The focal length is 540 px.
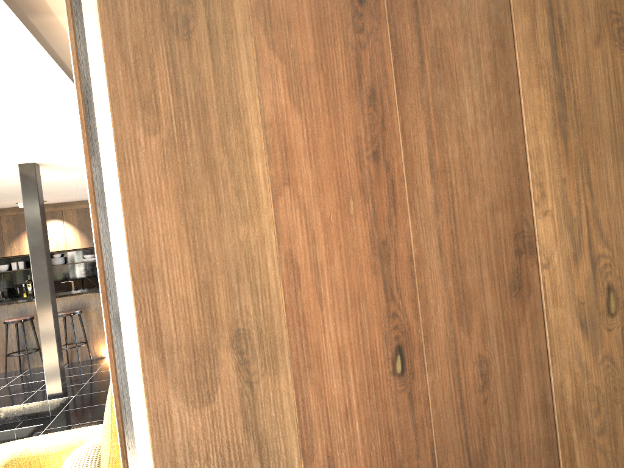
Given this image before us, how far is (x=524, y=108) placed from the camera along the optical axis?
49.2 inches

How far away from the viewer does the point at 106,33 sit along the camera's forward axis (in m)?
1.08

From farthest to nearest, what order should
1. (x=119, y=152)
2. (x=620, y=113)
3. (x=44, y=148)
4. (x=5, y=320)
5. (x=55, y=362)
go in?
(x=5, y=320) > (x=55, y=362) > (x=44, y=148) > (x=620, y=113) > (x=119, y=152)

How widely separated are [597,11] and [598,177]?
39cm

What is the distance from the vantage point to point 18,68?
10.4ft

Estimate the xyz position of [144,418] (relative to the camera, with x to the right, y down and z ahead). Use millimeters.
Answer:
(-345, 365, 1110)

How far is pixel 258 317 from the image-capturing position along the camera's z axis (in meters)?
1.13

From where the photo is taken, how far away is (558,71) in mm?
1265

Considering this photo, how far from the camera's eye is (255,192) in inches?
44.6

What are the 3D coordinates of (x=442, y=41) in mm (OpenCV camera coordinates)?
(292, -448, 1211)

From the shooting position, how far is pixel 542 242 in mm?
1256

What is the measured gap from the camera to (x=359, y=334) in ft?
3.85

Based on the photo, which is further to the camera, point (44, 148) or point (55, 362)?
point (55, 362)

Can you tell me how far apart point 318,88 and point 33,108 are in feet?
11.9

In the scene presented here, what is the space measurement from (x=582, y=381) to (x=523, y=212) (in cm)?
42

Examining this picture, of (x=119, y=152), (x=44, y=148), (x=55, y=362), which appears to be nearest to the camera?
(x=119, y=152)

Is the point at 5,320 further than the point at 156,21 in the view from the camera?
Yes

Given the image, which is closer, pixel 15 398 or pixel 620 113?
pixel 620 113

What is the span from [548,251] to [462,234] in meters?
0.22

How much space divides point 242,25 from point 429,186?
1.74 ft

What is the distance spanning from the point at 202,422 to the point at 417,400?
0.47 meters

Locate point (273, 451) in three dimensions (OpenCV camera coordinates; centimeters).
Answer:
(-8, 44, 114)

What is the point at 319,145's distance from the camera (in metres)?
1.16
